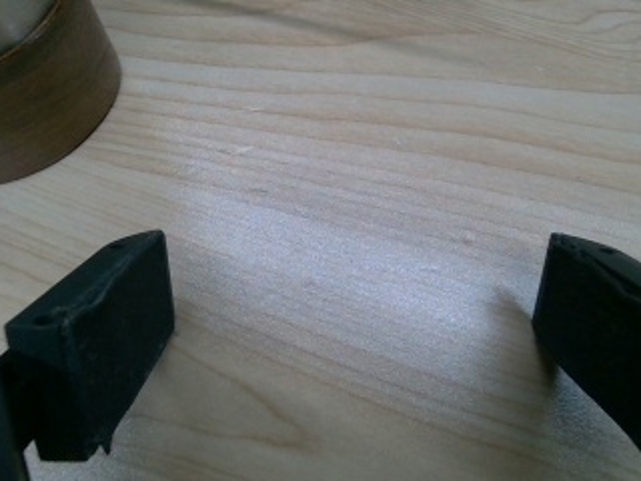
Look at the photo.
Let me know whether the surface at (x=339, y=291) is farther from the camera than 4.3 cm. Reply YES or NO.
YES

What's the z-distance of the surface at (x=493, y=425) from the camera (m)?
That's 0.092 m.

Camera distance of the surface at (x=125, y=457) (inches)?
It's about 3.5 in away.

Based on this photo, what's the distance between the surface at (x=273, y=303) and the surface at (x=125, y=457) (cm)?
Straight line: 4.4 cm.

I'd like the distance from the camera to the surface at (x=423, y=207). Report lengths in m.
Roughly 0.115 m from the viewpoint.

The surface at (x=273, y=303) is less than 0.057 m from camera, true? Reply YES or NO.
NO

